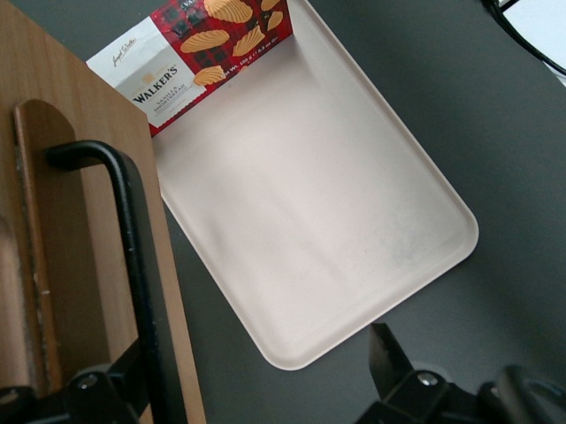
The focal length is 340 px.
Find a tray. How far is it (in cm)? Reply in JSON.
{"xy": [309, 203], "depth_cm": 38.3}
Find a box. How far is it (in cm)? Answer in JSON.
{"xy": [195, 53], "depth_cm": 33.9}
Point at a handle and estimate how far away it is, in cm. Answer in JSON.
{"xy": [133, 256], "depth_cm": 11.8}
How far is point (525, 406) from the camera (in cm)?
8.2
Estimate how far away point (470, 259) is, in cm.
36.1
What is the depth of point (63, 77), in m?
0.164
